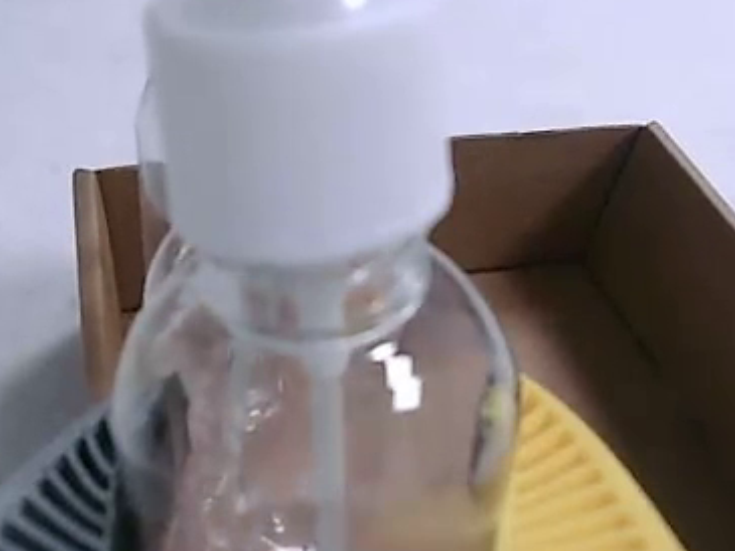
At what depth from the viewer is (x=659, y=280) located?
27.0 cm

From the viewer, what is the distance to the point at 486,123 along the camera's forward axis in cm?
35.6

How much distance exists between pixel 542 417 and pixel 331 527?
47 mm

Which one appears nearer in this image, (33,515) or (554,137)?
(33,515)

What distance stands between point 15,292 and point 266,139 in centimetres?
19.0

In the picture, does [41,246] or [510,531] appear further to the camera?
[41,246]

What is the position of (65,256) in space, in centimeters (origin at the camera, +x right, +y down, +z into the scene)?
(-9.6, -0.6, 28.4)

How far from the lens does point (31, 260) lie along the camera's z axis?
0.924 feet

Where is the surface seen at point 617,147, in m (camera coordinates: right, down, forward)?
(0.073, -0.038, 0.273)

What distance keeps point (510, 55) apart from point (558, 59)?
2.0 centimetres

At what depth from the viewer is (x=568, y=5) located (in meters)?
0.431

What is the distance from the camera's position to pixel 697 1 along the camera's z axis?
44.0 cm

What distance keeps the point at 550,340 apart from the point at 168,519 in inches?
6.88

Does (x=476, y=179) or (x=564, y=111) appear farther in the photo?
(x=564, y=111)

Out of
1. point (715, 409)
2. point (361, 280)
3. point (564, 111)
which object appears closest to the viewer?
point (361, 280)

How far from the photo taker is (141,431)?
0.440ft

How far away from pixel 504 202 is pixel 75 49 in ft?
0.683

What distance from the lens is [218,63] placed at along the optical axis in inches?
4.14

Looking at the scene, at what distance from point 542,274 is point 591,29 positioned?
163 millimetres

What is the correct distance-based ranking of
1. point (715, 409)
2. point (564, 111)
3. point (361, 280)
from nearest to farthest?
1. point (361, 280)
2. point (715, 409)
3. point (564, 111)

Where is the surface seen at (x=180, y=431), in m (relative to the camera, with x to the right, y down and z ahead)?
(-0.027, 0.022, 0.129)

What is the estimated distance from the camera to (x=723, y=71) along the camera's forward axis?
0.391 meters

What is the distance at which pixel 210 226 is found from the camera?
11.4 centimetres
